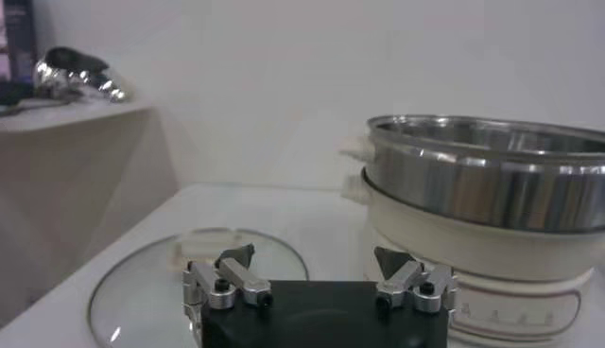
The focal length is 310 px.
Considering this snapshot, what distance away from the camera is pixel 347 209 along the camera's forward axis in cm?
67.6

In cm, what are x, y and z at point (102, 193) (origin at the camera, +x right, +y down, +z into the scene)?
(-54.6, 4.9, 83.6)

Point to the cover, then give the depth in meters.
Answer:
(171,285), 0.441 meters

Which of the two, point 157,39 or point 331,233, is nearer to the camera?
point 331,233

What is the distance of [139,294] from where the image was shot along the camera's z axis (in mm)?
421

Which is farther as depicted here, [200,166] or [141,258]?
[200,166]

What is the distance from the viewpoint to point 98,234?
2.881 feet

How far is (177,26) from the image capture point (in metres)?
0.693

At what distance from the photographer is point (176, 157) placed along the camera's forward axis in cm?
79.1

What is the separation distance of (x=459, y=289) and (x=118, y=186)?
0.835 metres

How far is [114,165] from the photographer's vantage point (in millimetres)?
808

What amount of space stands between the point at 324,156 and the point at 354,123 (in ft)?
0.346

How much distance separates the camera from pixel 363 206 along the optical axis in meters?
0.693

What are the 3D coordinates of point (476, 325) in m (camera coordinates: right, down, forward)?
(0.178, 0.155, 0.317)

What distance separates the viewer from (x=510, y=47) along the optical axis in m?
0.663

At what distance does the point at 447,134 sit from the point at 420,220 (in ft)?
0.787

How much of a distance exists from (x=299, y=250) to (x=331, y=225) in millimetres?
107

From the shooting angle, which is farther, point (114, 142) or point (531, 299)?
point (114, 142)
